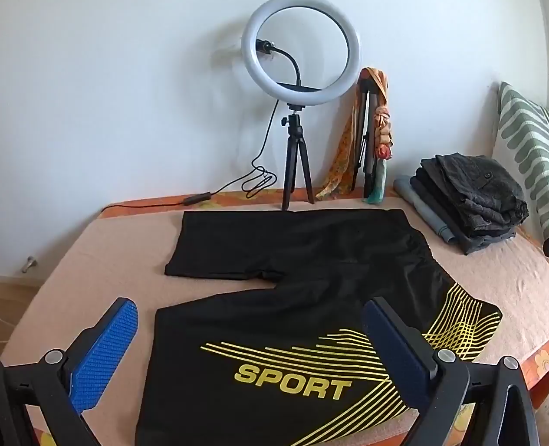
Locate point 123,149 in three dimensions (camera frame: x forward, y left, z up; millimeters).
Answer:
(591, 387, 189)

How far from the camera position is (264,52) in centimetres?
50.0

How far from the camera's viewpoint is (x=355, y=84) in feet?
1.883

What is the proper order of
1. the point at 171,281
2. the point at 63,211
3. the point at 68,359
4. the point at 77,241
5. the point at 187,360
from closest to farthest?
1. the point at 68,359
2. the point at 187,360
3. the point at 171,281
4. the point at 77,241
5. the point at 63,211

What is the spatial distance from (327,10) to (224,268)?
0.543 m

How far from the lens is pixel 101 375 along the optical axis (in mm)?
65

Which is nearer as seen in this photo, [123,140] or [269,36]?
[269,36]

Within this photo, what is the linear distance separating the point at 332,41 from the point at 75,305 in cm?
76.2

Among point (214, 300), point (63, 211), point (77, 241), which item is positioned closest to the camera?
point (214, 300)

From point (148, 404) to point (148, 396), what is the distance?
0.034 feet

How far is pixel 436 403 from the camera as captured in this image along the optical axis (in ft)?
0.156

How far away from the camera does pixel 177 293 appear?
37.7cm

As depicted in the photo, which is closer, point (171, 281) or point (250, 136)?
point (171, 281)

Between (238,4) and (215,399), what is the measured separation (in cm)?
70.9

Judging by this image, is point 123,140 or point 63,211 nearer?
point 123,140

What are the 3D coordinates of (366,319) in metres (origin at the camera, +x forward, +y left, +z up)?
(0.101, -0.039, -0.040)

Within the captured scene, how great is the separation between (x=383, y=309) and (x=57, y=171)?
851 mm

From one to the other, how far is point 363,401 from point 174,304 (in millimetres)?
282

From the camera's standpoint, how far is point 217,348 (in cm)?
28.8

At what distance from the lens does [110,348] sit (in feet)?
0.245

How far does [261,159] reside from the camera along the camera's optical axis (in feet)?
2.179

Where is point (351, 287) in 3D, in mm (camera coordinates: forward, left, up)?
(362, -111, -92)

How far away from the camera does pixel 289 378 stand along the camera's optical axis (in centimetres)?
25.4
